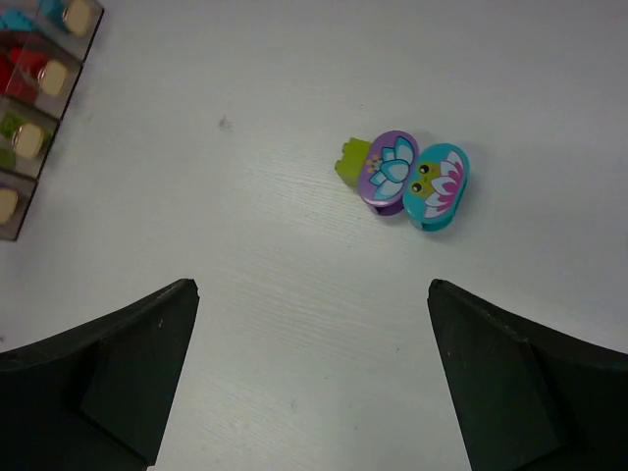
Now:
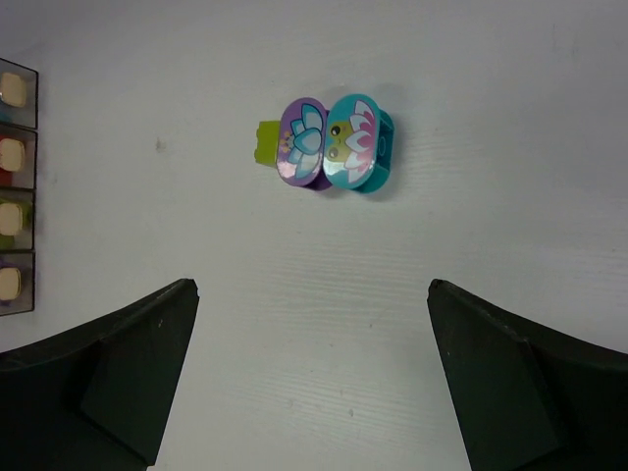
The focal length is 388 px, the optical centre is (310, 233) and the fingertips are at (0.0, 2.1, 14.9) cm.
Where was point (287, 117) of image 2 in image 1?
[380, 142]
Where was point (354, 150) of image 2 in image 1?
[437, 191]
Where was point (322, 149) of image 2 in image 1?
[406, 181]
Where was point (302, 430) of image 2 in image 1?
[300, 433]
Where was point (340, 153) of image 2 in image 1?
[423, 190]
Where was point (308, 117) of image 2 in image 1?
[401, 149]
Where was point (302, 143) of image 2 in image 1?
[388, 170]
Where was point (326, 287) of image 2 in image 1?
[362, 304]
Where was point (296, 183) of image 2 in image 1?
[372, 202]
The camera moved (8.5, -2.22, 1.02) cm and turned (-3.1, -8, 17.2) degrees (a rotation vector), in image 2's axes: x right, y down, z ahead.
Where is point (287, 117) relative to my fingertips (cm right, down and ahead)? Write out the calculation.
Same point in image 1: (380, 142)
Lens distortion: small
Without the rotation = (380, 142) rotated by (3.1, 8, -17.2) degrees = (403, 91)
Disparity in x = 403 - 287 = 116 px
Pixels from centre = 403 - 310 = 93 px
Depth = (focal length * move right - pixels from centre * move ahead) / disparity = (388 * 8.5 - 93 * 1.02) / 116 = (3298 - 94.86) / 116 = 3203.14 / 116 = 27.6 cm
Right of the camera = (x - centre x) * depth / focal length = (287 - 310) * 27.6 / 388 = -1.6 cm
Down from the camera = (y - centre y) * depth / focal length = (117 - 233) * 27.6 / 388 = -8.3 cm
From the fingertips = (right, down, depth) - fingertips = (-1.6, -8.3, 27.6) - (0.0, 2.1, 14.9) = (-1.6, -10.4, 12.7) cm
Between the fingers? no
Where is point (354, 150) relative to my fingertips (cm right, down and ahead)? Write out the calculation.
Same point in image 1: (437, 191)
Lens distortion: small
Without the rotation = (437, 191) rotated by (3.1, 8, -17.2) degrees = (478, 120)
Disparity in x = 478 - 354 = 124 px
Pixels from centre = 478 - 310 = 168 px
Depth = (focal length * move right - pixels from centre * move ahead) / disparity = (388 * 8.5 - 168 * 1.02) / 124 = (3298 - 171.36) / 124 = 3126.64 / 124 = 25.2 cm
Right of the camera = (x - centre x) * depth / focal length = (354 - 310) * 25.2 / 388 = 2.9 cm
Down from the camera = (y - centre y) * depth / focal length = (150 - 233) * 25.2 / 388 = -5.4 cm
From the fingertips = (right, down, depth) - fingertips = (2.9, -5.4, 25.2) - (0.0, 2.1, 14.9) = (2.9, -7.5, 10.3) cm
Between the fingers? no
